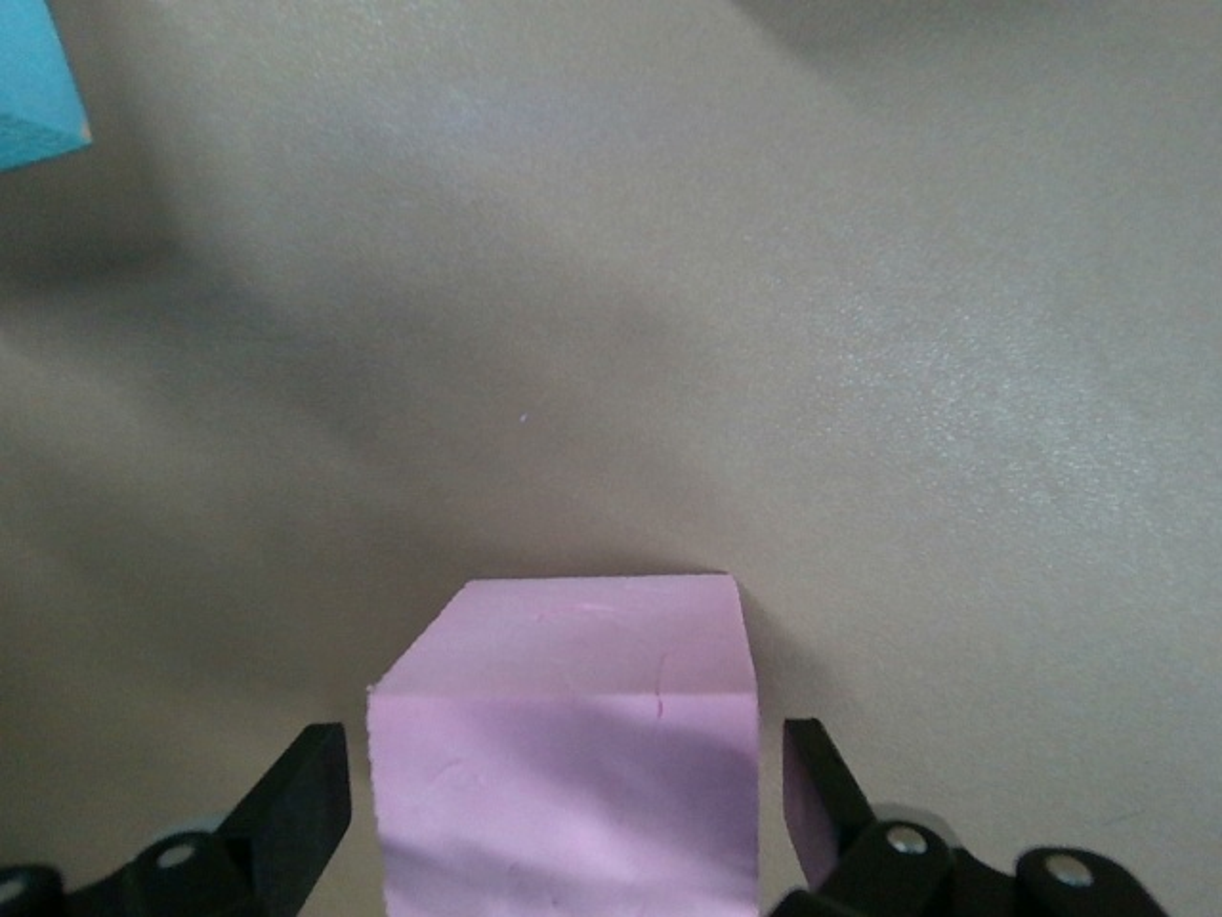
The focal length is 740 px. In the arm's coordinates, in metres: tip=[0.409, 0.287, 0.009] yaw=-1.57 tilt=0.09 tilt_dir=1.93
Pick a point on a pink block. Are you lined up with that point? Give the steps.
Pink block: at (564, 767)
Where the gripper would land: (566, 730)
Gap right in the image ≈ 0.007 m
Gap up in the image ≈ 0.018 m (as if seen from straight overhead; perspective puts the point's pixel below the landing spot)
Image right, in the arm's axes = (cos(yaw), sin(yaw)) = (cos(-1.57), sin(-1.57)) = (0.001, -1.000)
Image up, in the arm's axes = (-sin(yaw), cos(yaw)) = (1.000, 0.001)
Move = gap right · image right + gap up · image up = 0.007 · (0.001, -1.000) + 0.018 · (1.000, 0.001) = (0.018, -0.007) m
Target = tip + move = (0.409, 0.287) + (0.018, -0.007) = (0.427, 0.280) m
Length of the move = √(0.018² + (-0.007)²) = 0.019 m
Lined up (within 0.02 m)? 0.019 < 0.02, so yes
